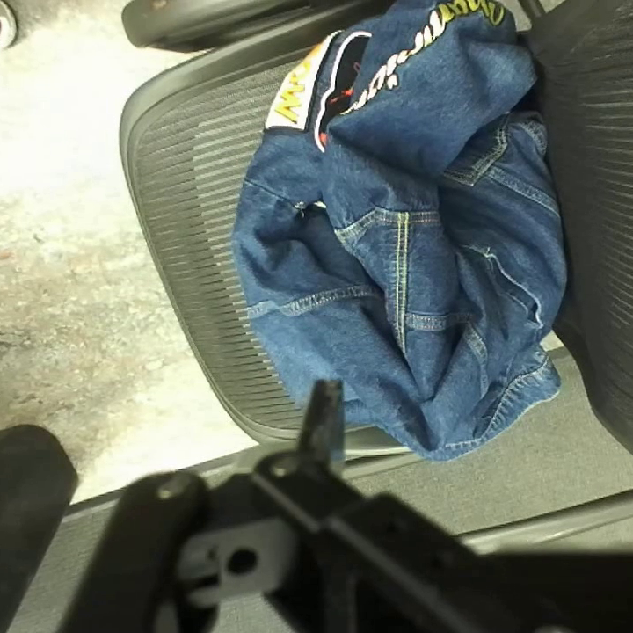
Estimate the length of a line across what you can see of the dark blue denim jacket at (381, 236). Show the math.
Actual span ≈ 33.0 cm
Edges: (236, 261), (556, 207)
Apparent span = √((556 - 236)² + (261 - 207)²) = 325 px
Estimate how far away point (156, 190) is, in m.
0.753
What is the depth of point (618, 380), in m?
0.608
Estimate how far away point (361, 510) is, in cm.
9.5
